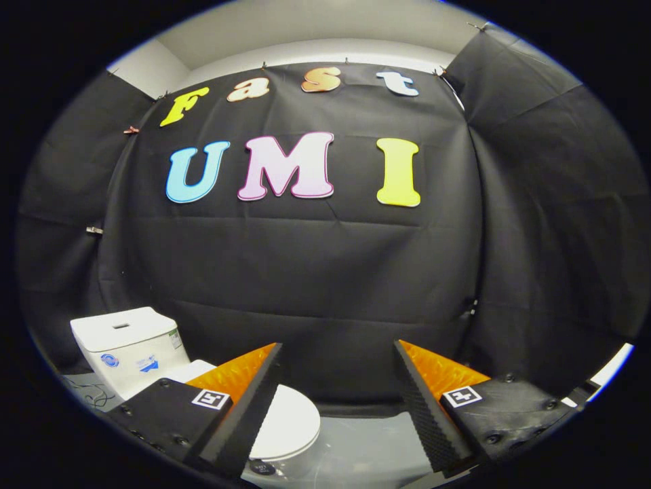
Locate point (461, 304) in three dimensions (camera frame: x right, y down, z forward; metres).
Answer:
(0.534, 0.269, 0.730)

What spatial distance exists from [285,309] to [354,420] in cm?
65.3

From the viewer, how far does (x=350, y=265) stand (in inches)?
29.90

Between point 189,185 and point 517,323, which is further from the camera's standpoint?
point 189,185

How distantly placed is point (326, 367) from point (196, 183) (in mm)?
1019

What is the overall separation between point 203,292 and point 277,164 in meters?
0.645

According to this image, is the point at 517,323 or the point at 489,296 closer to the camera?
the point at 517,323

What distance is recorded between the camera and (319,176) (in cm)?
79.3

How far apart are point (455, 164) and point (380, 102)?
47.7 cm

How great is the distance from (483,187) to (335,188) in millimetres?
639

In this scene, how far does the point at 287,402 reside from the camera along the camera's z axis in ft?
1.288

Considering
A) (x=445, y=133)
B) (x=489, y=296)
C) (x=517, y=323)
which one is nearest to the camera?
(x=517, y=323)

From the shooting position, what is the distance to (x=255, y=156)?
2.696 ft

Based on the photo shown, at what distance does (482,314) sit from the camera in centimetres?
69.5

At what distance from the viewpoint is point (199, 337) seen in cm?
75.8

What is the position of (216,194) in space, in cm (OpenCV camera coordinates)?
(-44.8, -23.7, 81.8)

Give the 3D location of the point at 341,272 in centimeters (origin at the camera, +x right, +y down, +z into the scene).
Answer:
(5.4, 11.1, 75.9)

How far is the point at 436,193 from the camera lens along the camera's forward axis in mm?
769

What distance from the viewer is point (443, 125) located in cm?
79.9

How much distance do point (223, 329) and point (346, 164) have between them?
875mm

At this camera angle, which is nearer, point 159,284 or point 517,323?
point 517,323

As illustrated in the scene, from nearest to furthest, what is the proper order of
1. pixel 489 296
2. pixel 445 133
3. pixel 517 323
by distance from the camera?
pixel 517 323
pixel 489 296
pixel 445 133

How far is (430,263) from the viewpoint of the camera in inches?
29.36
